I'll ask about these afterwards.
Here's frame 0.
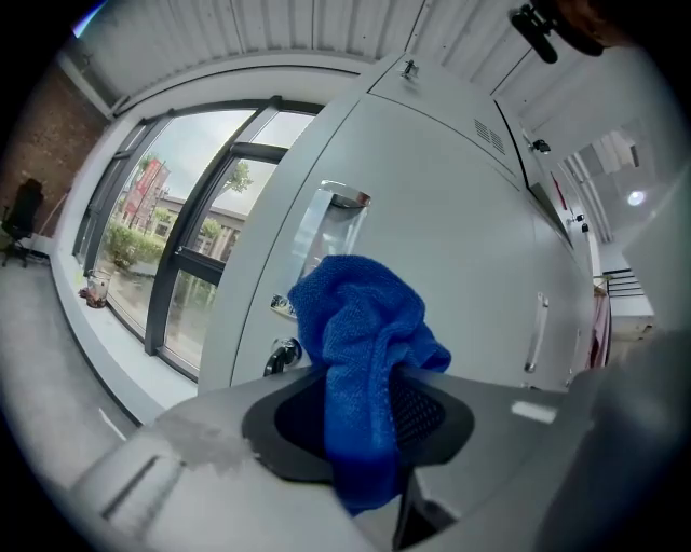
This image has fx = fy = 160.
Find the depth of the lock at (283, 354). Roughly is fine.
About 10 cm.
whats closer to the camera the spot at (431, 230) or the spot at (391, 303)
The spot at (391, 303).
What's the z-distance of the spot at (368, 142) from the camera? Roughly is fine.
About 13 cm.
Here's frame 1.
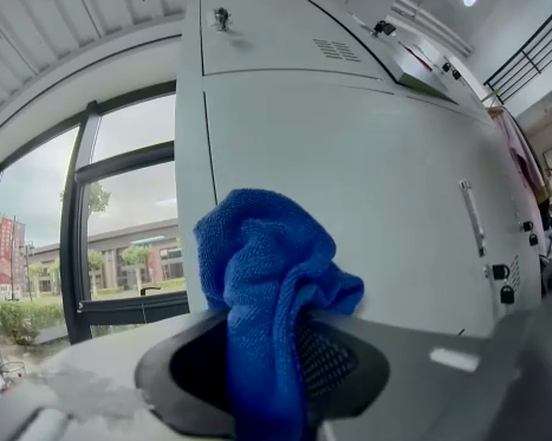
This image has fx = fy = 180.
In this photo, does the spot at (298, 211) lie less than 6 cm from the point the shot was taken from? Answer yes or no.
No.
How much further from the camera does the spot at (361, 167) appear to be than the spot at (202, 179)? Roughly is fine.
About 3 cm.
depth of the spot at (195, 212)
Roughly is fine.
About 12 cm.
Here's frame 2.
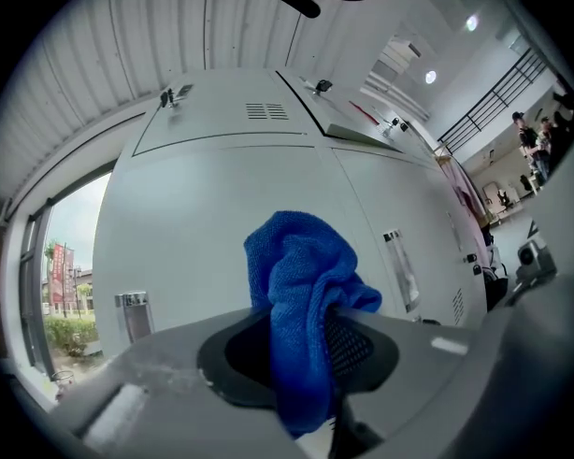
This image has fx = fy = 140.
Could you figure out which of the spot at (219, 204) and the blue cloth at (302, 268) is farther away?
The spot at (219, 204).
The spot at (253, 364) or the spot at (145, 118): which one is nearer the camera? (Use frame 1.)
The spot at (253, 364).
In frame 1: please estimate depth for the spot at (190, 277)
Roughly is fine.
About 11 cm.
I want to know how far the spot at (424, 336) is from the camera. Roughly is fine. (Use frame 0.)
About 10 cm.
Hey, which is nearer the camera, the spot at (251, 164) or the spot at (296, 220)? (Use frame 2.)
The spot at (296, 220).
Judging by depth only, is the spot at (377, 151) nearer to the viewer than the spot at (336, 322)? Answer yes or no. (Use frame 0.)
No.
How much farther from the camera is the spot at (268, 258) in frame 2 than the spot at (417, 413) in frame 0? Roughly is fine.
3 cm.
